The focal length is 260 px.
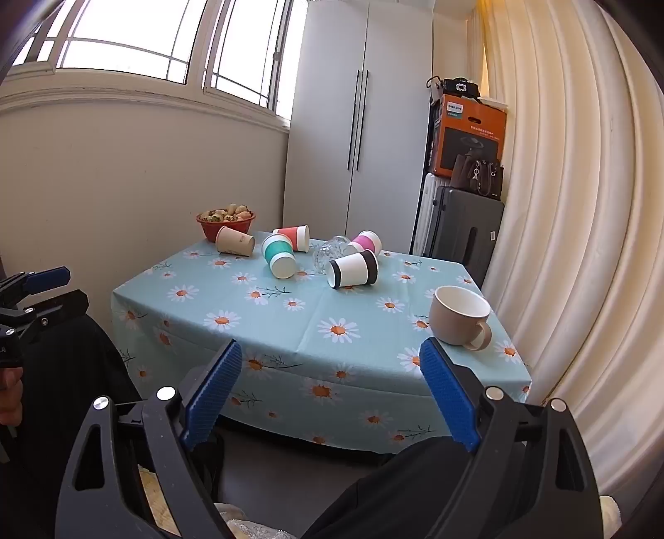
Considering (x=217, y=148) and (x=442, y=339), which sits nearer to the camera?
(x=442, y=339)

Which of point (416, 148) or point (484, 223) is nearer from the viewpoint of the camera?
point (484, 223)

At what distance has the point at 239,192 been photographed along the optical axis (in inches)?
52.42

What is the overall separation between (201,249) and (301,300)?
0.372m

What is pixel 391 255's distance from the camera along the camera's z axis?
2.416 feet

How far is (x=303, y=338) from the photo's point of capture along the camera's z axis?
0.365 metres

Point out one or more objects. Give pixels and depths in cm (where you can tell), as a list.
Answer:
- pink cup (366, 242): 64.0 cm
- brown paper cup (235, 241): 60.1 cm
- beige mug (460, 315): 33.2 cm
- teal cup (278, 255): 51.3 cm
- clear glass (329, 252)
- black-banded white cup (353, 269): 50.1 cm

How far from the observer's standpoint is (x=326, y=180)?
1.787m

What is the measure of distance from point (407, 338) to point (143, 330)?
19.45 inches

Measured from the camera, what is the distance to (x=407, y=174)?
164.7 centimetres

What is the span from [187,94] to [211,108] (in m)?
0.173

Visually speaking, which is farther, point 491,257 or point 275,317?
point 491,257

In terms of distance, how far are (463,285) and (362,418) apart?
424 mm

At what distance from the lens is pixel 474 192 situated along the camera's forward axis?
1.166 m

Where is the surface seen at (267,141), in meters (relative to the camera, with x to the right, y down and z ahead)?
(-0.403, -0.890, 1.484)

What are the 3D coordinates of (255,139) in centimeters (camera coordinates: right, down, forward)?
(-43.9, -82.1, 132.9)

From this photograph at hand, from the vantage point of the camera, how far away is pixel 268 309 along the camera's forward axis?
0.426 m

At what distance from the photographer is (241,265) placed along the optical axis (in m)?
0.580
